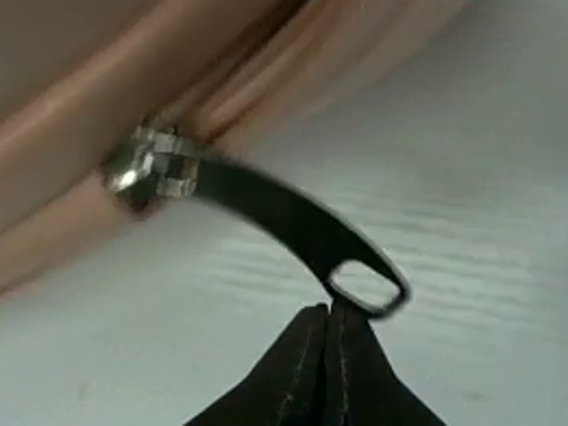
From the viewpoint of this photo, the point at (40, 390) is 31.2 cm away.
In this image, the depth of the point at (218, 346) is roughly 27.2 cm.
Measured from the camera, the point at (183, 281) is 27.5 cm away.
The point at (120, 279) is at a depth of 28.7 cm.
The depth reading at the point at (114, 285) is 28.9 cm.
